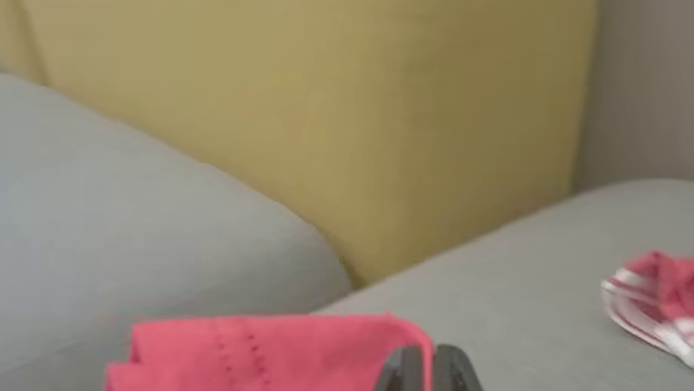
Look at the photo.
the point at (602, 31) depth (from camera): 68.8 centimetres.
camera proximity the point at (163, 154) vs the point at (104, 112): The point at (163, 154).
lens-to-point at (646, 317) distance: 30.4 centimetres.
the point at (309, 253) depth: 58.3 centimetres.
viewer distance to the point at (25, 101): 104.1 centimetres.
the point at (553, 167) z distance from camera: 68.0 centimetres.
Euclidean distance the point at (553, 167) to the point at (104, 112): 79.9 centimetres.
